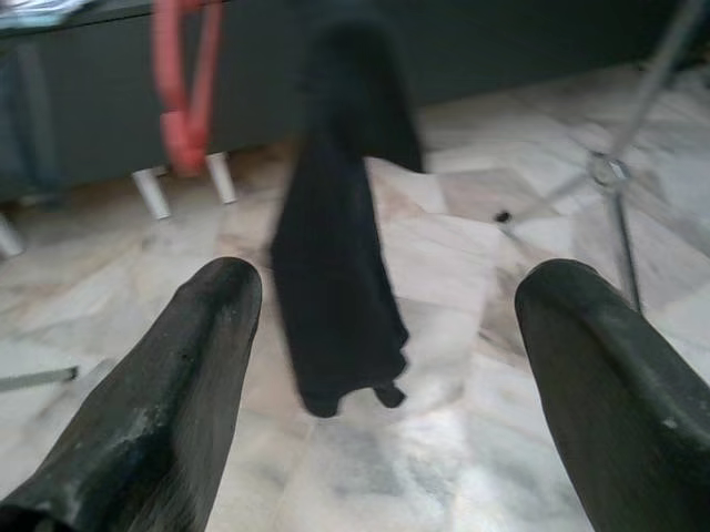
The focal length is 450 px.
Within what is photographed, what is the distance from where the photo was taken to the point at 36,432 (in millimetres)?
815

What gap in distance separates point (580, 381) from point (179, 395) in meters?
0.063

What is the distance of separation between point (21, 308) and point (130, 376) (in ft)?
3.948

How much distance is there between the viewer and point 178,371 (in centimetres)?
6.2

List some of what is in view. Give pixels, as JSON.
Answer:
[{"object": "black garment", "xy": [337, 254]}]

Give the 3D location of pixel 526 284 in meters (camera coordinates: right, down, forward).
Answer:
(0.036, 0.004, 0.098)

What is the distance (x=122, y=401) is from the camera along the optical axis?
5.8 cm

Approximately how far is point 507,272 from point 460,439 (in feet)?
1.353

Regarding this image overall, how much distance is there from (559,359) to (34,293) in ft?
4.090

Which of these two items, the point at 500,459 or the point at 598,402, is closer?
the point at 598,402

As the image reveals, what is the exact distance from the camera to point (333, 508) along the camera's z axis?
2.345ft

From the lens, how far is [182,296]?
79 mm

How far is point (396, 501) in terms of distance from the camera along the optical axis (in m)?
0.717

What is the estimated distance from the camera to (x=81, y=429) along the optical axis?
5.6 cm

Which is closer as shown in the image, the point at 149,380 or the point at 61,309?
the point at 149,380

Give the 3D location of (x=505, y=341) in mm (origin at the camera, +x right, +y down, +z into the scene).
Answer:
(295, 150, 904)

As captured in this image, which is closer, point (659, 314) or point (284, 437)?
point (284, 437)

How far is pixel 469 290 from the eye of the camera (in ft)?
3.266
